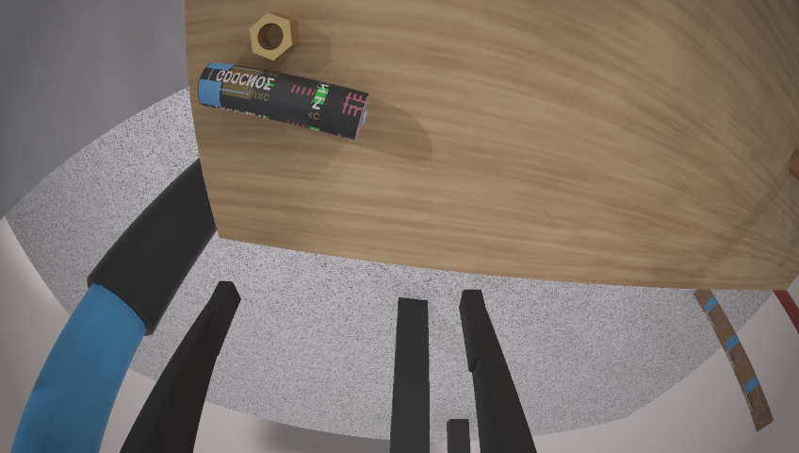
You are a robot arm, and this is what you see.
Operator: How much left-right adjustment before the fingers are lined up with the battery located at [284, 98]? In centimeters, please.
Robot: Roughly 1.9 centimeters left for the battery located at [284, 98].
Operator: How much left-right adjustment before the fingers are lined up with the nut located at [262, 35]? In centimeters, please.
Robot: Roughly 3.0 centimeters left for the nut located at [262, 35].
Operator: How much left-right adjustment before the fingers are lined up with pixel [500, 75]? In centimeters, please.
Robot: Roughly 5.9 centimeters right for pixel [500, 75].
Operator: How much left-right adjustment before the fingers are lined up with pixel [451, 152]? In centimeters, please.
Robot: Roughly 4.3 centimeters right for pixel [451, 152].
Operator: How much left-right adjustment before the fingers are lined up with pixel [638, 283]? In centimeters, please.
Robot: Roughly 19.4 centimeters right for pixel [638, 283].
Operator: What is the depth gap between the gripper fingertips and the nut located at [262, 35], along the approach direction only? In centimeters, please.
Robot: Roughly 4.2 centimeters.
